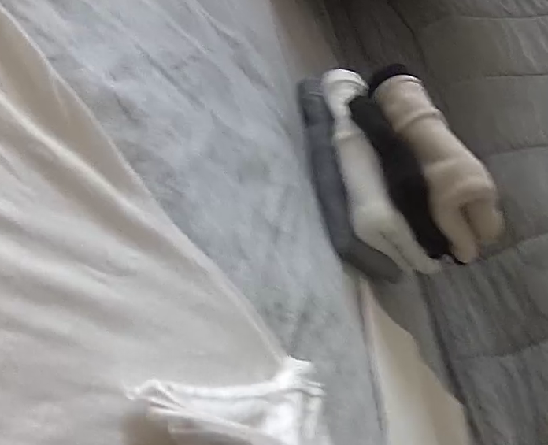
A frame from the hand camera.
Input: How much distance separates the camera from the spot at (x=227, y=340) (inches)? No need to be exact.
Output: The estimated depth of the spot at (x=227, y=340) from the camera is 10 inches.
Input: Camera distance of the spot at (x=30, y=430) (inches)? No need to be exact.
Output: Relative to the camera, the spot at (x=30, y=430) sits at a depth of 5 inches.
Input: From the camera's point of view, which is nearer: the spot at (x=209, y=442) or the spot at (x=148, y=372)?
Output: From the camera's viewpoint, the closer of the spot at (x=209, y=442) and the spot at (x=148, y=372) is the spot at (x=209, y=442).
Input: what depth is the spot at (x=139, y=279) at
Use inches. No need to be exact.
Output: The estimated depth of the spot at (x=139, y=279) from the camera is 8 inches.
Input: Is the spot at (x=391, y=293) more distant from the camera than 40 inches? Return a boolean.
Output: false
Input: How far is the spot at (x=54, y=202) from me, looking through this camera (inches)? No need to be exact.
Output: Along the camera's viewing axis, the spot at (x=54, y=202) is 7 inches out.
Input: Calculate the distance from the spot at (x=54, y=202) to the spot at (x=30, y=430). Use inches. No need to be exact.
Output: Measured point to point, the spot at (x=54, y=202) and the spot at (x=30, y=430) are 3 inches apart.
Input: The spot at (x=139, y=279) is how far from the spot at (x=209, y=442) (inches)? No need to be exact.
Output: The distance from the spot at (x=209, y=442) to the spot at (x=139, y=279) is 3 inches.
